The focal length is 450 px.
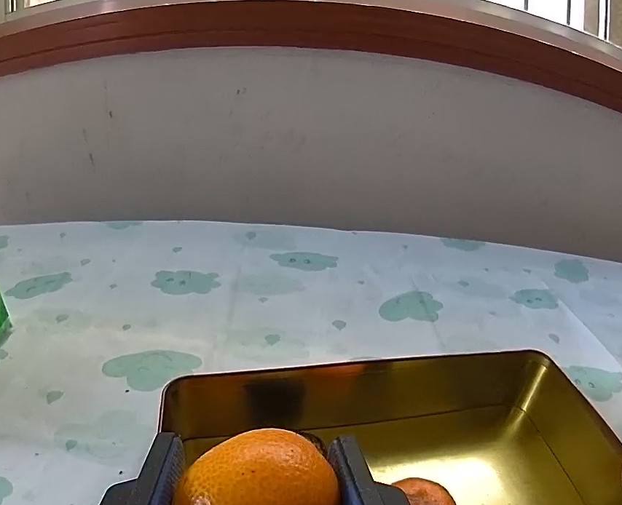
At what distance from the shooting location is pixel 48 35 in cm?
53.2

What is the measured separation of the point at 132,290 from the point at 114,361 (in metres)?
0.103

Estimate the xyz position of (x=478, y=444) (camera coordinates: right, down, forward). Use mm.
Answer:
(108, 115, 248)

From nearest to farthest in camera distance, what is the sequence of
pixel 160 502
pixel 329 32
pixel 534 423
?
1. pixel 160 502
2. pixel 534 423
3. pixel 329 32

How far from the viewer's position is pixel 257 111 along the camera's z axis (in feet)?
1.976

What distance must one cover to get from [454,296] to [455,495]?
9.24 inches

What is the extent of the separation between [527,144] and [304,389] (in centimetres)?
55.7

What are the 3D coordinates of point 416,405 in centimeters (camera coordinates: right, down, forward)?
(6.7, 9.1, 25.7)

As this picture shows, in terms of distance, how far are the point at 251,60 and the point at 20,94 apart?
371 mm

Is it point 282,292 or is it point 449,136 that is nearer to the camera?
point 282,292

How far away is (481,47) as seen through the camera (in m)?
0.549

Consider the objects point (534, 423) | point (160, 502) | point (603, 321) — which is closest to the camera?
point (160, 502)

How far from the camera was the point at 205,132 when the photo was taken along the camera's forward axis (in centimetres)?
61.2

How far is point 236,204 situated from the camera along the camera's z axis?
653 mm

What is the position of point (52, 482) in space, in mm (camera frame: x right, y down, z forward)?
(-140, 122, 190)

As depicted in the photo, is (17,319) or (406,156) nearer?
(17,319)

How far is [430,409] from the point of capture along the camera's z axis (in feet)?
0.854

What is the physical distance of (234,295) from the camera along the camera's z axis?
1.271ft

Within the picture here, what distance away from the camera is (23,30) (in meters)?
0.525

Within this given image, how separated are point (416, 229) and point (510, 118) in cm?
22.6

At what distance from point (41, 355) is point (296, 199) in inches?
17.01

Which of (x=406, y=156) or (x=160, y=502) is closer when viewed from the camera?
(x=160, y=502)

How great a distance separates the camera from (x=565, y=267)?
51.8 centimetres
